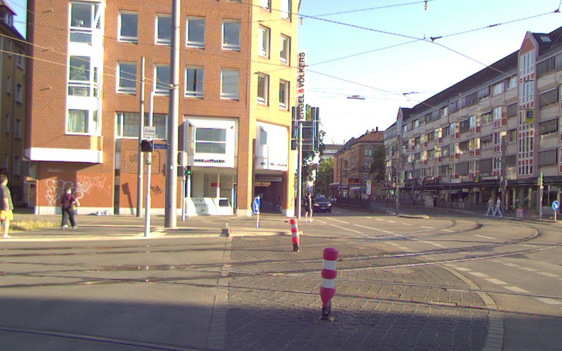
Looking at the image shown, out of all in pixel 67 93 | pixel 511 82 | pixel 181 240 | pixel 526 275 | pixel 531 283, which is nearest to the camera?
pixel 531 283

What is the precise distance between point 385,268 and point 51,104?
2767 cm

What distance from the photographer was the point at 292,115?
33.8 metres

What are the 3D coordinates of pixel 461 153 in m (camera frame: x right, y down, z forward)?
(26.44, -3.07, 70.39)

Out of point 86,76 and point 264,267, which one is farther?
point 86,76

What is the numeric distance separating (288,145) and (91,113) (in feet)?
44.6

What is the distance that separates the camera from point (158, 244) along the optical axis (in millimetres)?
12666

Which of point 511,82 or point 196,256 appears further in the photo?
point 511,82

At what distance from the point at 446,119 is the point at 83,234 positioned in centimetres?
7005

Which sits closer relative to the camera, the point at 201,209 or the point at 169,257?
the point at 169,257

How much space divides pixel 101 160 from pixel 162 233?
61.7 feet

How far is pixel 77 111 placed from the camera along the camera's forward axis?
103 feet

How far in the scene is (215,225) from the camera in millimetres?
18929

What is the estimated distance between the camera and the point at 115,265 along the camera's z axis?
8.94 metres

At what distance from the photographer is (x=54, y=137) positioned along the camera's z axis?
30872 millimetres

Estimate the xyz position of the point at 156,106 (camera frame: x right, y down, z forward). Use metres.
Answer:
(-8.23, -4.38, 32.70)

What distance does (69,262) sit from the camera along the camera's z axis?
9.35 meters

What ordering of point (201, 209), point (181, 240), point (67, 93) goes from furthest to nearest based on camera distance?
point (201, 209)
point (67, 93)
point (181, 240)

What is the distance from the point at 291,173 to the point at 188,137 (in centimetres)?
860

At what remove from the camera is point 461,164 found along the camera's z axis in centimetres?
7002

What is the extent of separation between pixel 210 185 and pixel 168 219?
71.0 ft

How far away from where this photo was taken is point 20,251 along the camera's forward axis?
412 inches

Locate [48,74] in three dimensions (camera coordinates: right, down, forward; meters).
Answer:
(-14.39, -6.02, 30.83)
